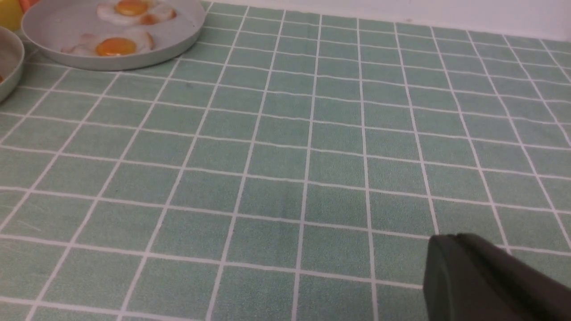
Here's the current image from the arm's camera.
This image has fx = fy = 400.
**Which of these two is further from the camera: pixel (542, 122), pixel (530, 247)?**
pixel (542, 122)

**Let me know the depth of pixel (534, 217). Use centimetres. Number only.**
30.2

**Where in the image do you see any eggs, and how far from the camera (in centimetres)?**
(117, 46), 41.3 centimeters

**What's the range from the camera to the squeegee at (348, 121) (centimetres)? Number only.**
no squeegee visible

